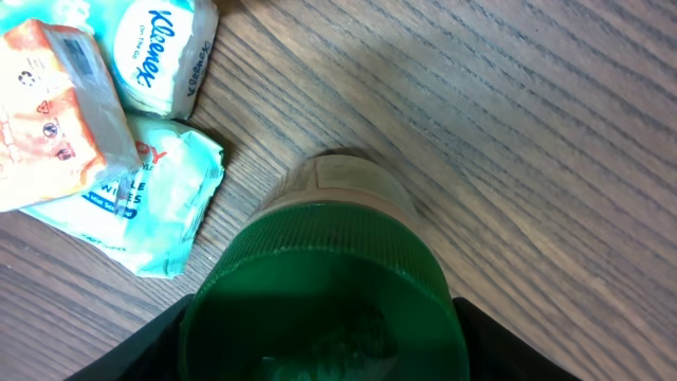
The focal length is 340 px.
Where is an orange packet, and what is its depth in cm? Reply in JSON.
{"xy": [67, 143], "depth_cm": 11.0}
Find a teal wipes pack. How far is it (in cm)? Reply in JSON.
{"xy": [138, 216], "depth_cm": 14.8}
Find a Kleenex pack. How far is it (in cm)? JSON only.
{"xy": [153, 33], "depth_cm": 12.9}
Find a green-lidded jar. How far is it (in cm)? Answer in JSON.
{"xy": [321, 306], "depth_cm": 7.4}
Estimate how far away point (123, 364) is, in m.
0.060
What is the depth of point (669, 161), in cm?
14.7
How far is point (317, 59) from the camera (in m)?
0.151
